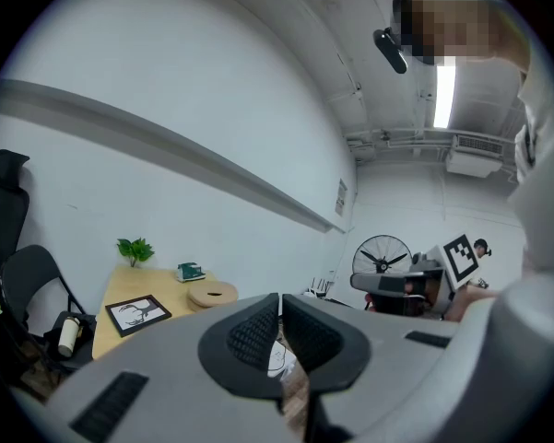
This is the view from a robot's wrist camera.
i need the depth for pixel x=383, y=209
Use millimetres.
2347 millimetres.

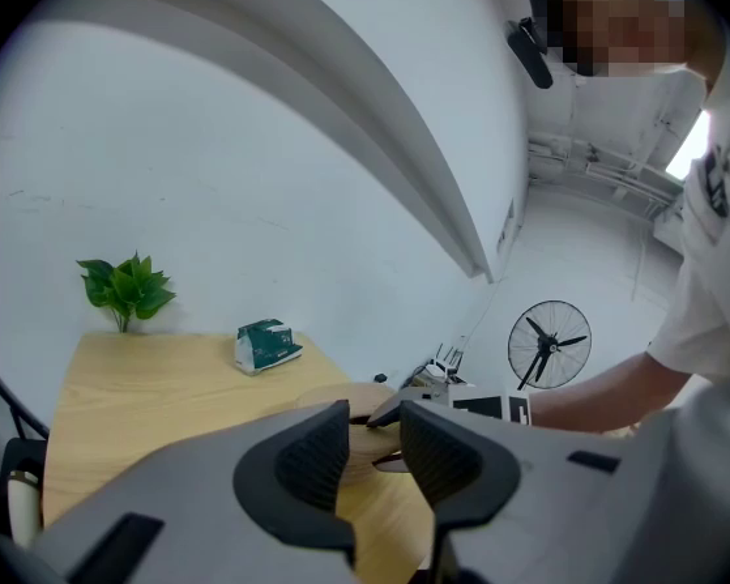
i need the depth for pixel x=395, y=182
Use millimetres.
717 millimetres.

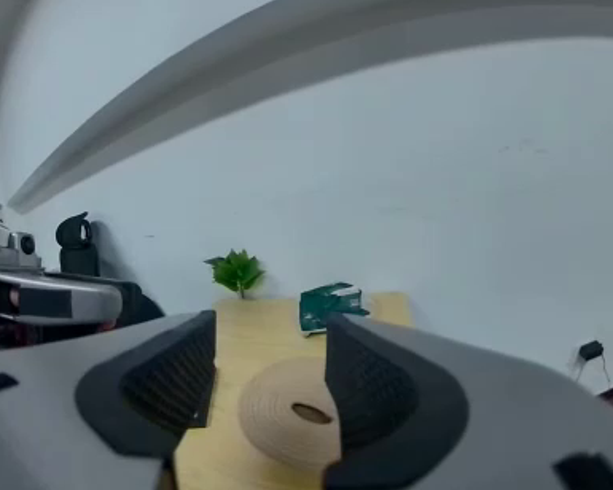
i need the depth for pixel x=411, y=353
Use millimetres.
78 millimetres.

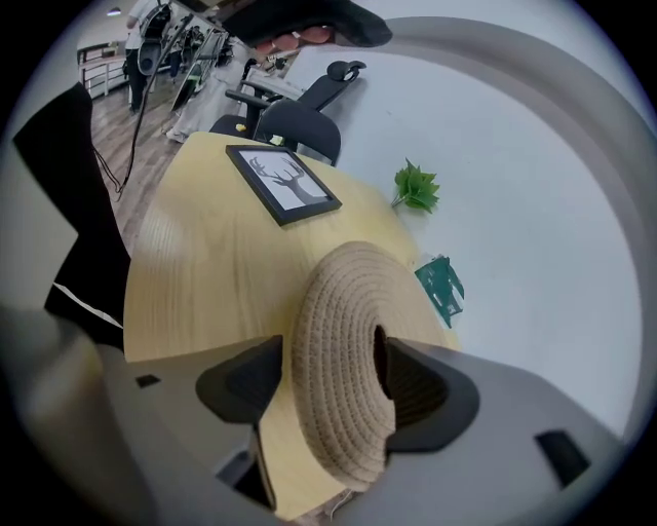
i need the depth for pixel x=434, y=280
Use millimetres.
302 millimetres.

